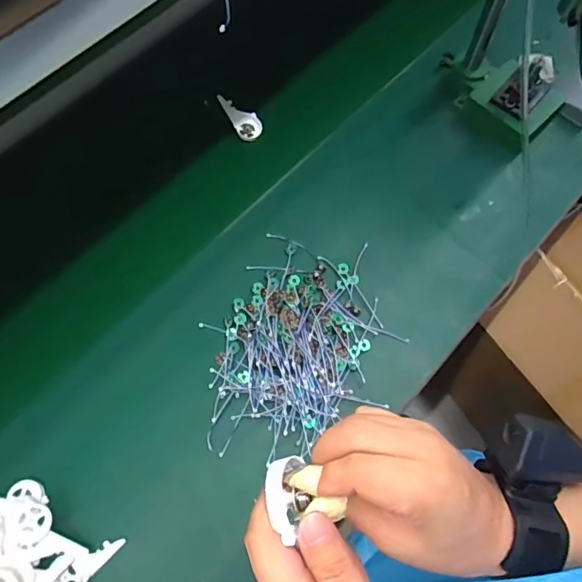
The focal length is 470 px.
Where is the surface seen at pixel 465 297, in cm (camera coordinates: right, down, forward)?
(27.2, 1.0, 73.0)

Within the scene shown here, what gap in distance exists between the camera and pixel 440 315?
721 mm

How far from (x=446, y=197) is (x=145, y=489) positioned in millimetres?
655

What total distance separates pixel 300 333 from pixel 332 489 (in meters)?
0.415

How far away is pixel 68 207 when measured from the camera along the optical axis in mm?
1305

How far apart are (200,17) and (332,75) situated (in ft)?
1.465

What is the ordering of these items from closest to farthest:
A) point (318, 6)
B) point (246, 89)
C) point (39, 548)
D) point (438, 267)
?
1. point (39, 548)
2. point (438, 267)
3. point (318, 6)
4. point (246, 89)

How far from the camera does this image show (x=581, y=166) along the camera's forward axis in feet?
2.604

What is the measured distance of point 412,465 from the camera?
24.2cm

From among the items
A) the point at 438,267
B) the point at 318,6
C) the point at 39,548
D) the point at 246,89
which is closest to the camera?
the point at 39,548

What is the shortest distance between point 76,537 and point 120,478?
3.24 inches

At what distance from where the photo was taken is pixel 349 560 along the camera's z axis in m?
0.243

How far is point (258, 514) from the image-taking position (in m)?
0.259

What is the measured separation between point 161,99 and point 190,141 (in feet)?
0.508

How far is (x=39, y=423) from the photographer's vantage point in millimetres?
671

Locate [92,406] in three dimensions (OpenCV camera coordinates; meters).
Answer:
(-0.282, 0.165, 0.675)

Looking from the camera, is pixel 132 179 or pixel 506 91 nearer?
pixel 506 91

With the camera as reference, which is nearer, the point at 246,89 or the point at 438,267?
the point at 438,267

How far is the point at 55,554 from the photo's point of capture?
0.594 metres

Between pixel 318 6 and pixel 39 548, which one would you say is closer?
pixel 39 548

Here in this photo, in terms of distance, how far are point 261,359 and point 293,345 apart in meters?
0.049

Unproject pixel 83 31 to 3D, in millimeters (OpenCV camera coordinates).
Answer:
(-167, -209, 381)

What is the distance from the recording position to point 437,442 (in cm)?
26.3
